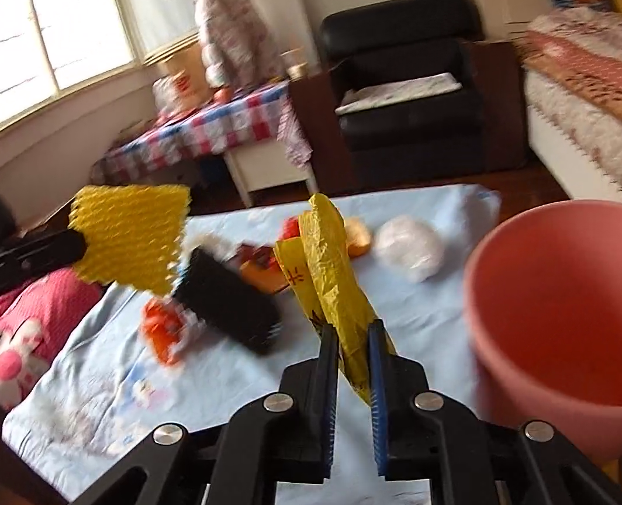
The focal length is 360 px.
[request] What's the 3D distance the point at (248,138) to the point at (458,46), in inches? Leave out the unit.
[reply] 42.1
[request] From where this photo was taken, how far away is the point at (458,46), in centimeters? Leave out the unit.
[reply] 138.2
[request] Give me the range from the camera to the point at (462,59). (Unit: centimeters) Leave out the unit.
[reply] 131.8
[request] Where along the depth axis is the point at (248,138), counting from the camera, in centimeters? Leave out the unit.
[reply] 153.6
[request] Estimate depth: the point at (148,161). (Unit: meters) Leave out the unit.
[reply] 1.717
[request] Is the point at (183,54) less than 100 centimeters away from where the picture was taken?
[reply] no
